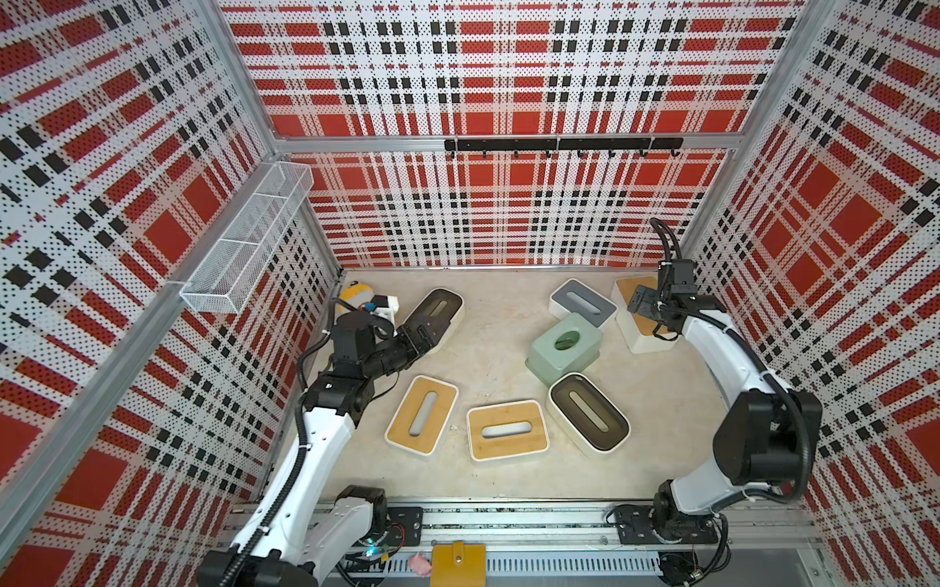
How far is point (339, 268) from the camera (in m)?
1.264
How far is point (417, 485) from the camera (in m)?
0.810
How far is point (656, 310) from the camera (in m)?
0.737
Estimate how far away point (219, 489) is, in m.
0.739
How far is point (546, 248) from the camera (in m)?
1.252
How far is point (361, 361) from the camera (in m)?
0.564
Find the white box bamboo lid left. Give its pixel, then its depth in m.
(418, 424), 0.886 m
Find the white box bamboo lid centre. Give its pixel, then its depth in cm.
(517, 428), 87.3 cm
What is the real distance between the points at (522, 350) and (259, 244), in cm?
67.9
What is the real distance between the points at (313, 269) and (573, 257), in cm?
87.4
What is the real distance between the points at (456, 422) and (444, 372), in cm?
14.5
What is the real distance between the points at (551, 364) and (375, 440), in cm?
48.0
